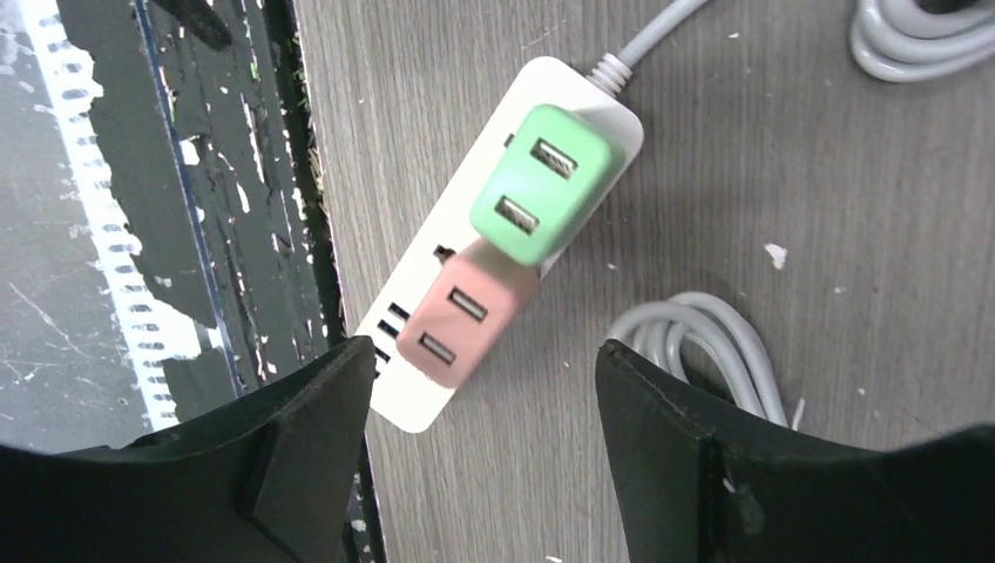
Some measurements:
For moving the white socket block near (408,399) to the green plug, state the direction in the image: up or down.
up

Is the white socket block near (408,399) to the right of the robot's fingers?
No

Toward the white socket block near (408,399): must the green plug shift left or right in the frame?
left

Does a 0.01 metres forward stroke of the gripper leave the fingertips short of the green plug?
Yes

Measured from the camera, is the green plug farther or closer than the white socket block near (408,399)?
closer

